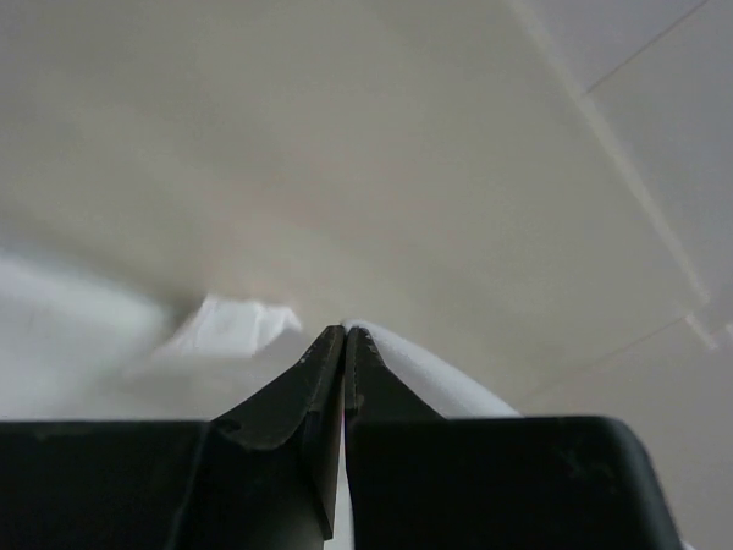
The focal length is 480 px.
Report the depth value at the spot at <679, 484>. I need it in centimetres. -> 75.5 centimeters
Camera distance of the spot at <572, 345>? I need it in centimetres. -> 86.4 centimeters
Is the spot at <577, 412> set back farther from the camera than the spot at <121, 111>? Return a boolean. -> True
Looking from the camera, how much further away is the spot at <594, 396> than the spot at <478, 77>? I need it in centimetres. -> 42.4 centimeters
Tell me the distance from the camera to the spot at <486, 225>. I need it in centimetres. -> 62.2 centimeters
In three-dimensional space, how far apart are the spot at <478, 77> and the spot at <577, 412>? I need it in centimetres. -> 69.9 centimeters
